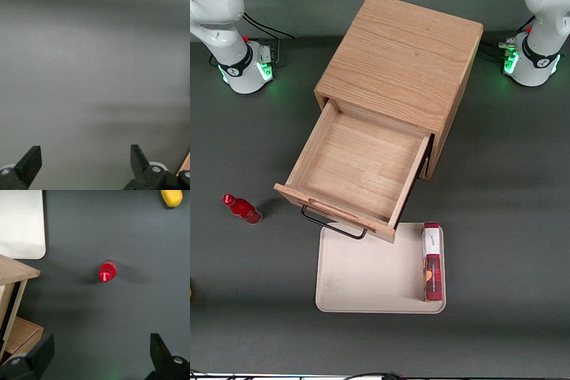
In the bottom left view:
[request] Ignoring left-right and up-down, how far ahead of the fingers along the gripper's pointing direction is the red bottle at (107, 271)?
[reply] 26.1 cm
